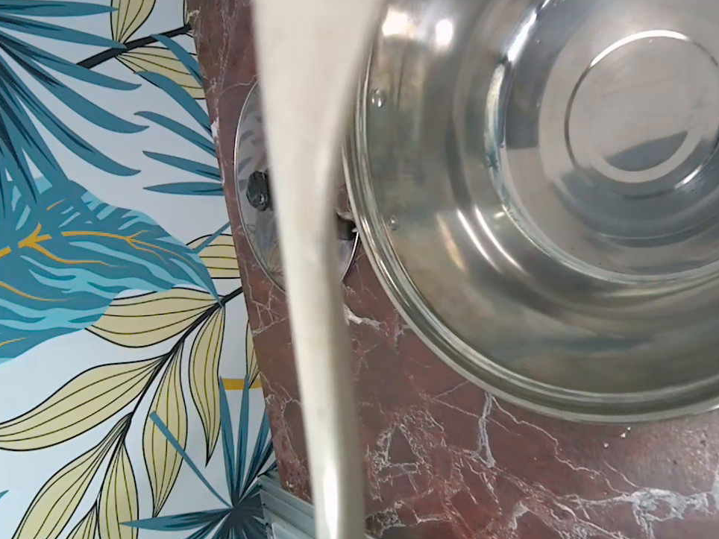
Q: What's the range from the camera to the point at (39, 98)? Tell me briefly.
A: Close to 0.621 m.
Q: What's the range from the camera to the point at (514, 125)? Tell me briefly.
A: Close to 0.356 m.
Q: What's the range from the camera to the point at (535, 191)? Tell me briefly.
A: Close to 0.353 m.
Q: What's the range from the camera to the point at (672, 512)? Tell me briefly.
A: Close to 0.325 m.
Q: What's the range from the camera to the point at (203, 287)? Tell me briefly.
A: Close to 0.741 m.
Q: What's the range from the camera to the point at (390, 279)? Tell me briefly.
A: Close to 0.314 m.
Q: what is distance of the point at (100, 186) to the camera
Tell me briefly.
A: Looks like 0.659 m.
